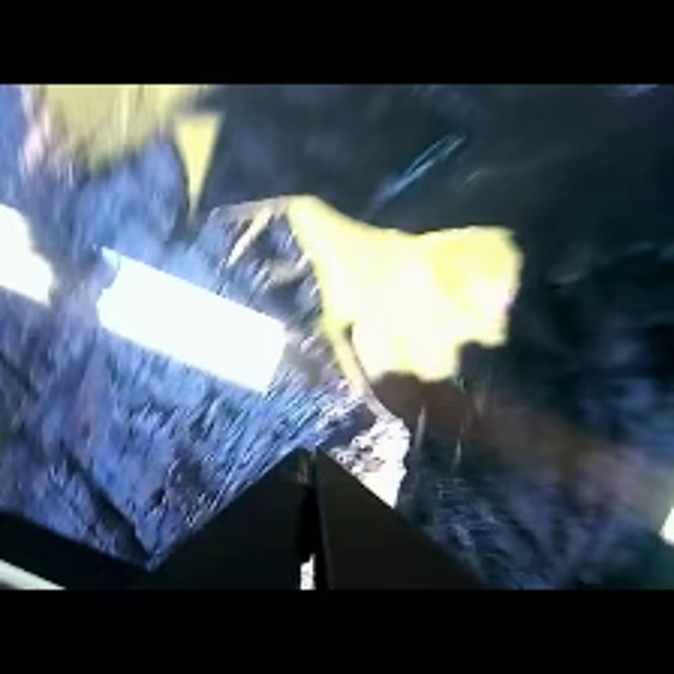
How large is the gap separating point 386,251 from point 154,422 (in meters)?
0.190

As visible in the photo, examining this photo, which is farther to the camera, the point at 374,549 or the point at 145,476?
the point at 145,476

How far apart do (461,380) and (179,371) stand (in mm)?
182

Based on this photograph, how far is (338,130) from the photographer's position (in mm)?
414

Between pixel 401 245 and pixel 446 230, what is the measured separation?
0.028 m

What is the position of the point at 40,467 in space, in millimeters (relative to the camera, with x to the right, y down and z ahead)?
(-177, 66, 484)

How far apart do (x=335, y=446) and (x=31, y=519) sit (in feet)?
0.740

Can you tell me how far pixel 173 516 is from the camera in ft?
1.551

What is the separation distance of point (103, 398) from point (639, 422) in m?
0.336

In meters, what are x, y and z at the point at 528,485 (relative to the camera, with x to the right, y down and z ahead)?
(0.144, 0.069, 0.424)

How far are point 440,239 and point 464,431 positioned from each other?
11.8 cm

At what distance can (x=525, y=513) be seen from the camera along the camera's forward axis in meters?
0.426

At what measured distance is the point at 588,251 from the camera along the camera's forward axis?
1.296 feet

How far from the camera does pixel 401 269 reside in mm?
417

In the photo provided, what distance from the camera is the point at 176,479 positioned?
46.7 cm

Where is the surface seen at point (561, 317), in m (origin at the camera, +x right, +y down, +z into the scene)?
(0.157, -0.033, 0.404)

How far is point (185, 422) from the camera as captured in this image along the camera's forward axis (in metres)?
0.463

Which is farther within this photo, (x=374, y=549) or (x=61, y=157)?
(x=61, y=157)

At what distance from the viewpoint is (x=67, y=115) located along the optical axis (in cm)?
44.8

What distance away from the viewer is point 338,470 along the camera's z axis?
180 millimetres

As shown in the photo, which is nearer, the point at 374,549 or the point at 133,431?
the point at 374,549
